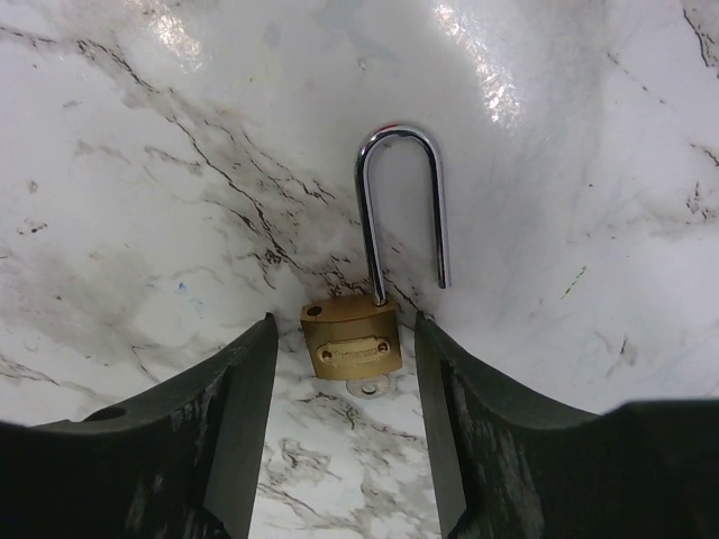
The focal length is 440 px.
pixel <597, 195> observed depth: 4.9 in
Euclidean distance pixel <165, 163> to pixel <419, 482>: 6.7 in
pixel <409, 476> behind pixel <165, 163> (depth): 3.0 in
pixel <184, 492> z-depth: 2.8 in
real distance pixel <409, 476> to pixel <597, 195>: 5.6 in
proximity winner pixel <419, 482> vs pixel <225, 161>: Pixel <225, 161>
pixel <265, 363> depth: 5.2 in
